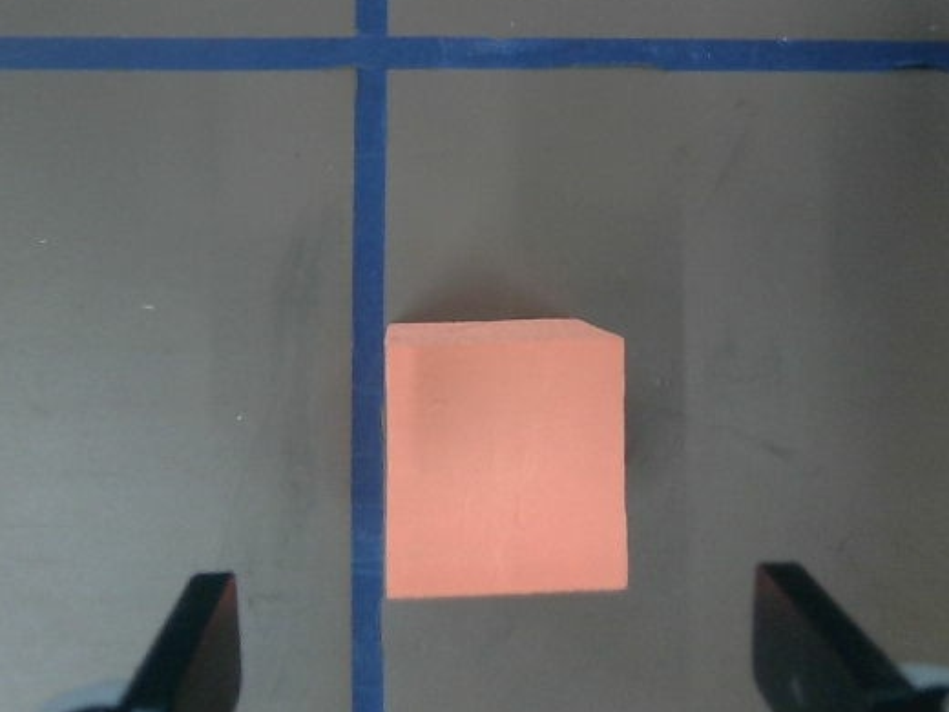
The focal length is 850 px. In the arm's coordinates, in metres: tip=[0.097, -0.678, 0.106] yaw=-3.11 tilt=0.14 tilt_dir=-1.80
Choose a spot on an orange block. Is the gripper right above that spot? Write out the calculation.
Orange block: pixel (506, 466)
Going straight down, the gripper lands at: (471, 523)
Error right in the picture ~ 0.009 m
Error up in the picture ~ 0.014 m
Picture right, in the arm's axes = (cos(yaw), sin(yaw)) = (cos(-3.11), sin(-3.11)) = (-1.000, -0.032)
Picture up, in the arm's axes = (-sin(yaw), cos(yaw)) = (0.032, -1.000)
Move = error right * picture right + error up * picture up = 0.009 * (-1.000, -0.032) + 0.014 * (0.032, -1.000) = (-0.009, -0.014) m
Target = tip + move = (0.097, -0.678) + (-0.009, -0.014) = (0.088, -0.692) m
Distance to move = sqrt((-0.009)**2 + (-0.014)**2) = 0.017 m
Lined up (within 0.02 m)? 0.017 < 0.02, so yes
